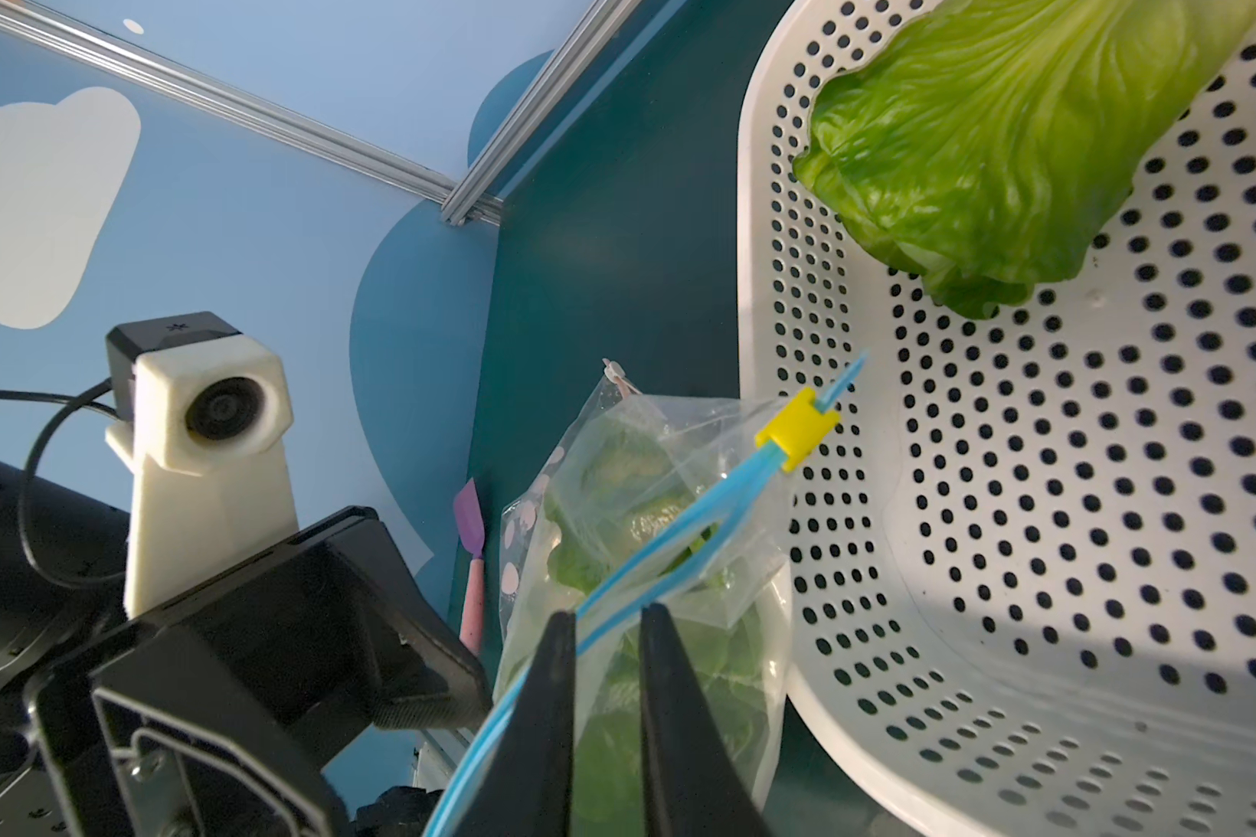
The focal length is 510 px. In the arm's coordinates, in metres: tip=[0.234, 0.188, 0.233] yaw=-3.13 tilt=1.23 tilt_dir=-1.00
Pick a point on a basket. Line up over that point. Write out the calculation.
Basket: at (1057, 544)
Spot straight below the gripper: (1062, 642)
Offset right in the image ≈ 0.008 m
Offset up in the image ≈ 0.034 m
Image right, in the arm's axes = (cos(yaw), sin(yaw)) = (cos(-3.13), sin(-3.13)) = (-1.000, -0.012)
Image up, in the arm's axes = (-sin(yaw), cos(yaw)) = (0.012, -1.000)
Move = offset right × image right + offset up × image up = 0.008 × (-1.000, -0.012) + 0.034 × (0.012, -1.000) = (-0.008, -0.034) m
Goal = tip + move = (0.234, 0.188) + (-0.008, -0.034) = (0.226, 0.154) m
Length of the move = √((-0.008)² + (-0.034)²) = 0.035 m
Lined up already (within 0.02 m)? 0.035 ≥ 0.02, so no
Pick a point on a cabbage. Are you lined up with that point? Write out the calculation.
Cabbage: at (980, 145)
Spot straight below the gripper: (1062, 642)
Offset right in the image ≈ 0.054 m (as if seen from straight overhead; perspective puts the point's pixel left of the landing spot)
Offset up in the image ≈ 0.146 m
Image right, in the arm's axes = (cos(yaw), sin(yaw)) = (cos(-3.13), sin(-3.13)) = (-1.000, -0.012)
Image up, in the arm's axes = (-sin(yaw), cos(yaw)) = (0.012, -1.000)
Move = offset right × image right + offset up × image up = 0.054 × (-1.000, -0.012) + 0.146 × (0.012, -1.000) = (-0.052, -0.147) m
Goal = tip + move = (0.234, 0.188) + (-0.052, -0.147) = (0.182, 0.041) m
Length of the move = √((-0.052)² + (-0.147)²) = 0.156 m
Lined up (within 0.02 m)? 0.156 ≥ 0.02, so no
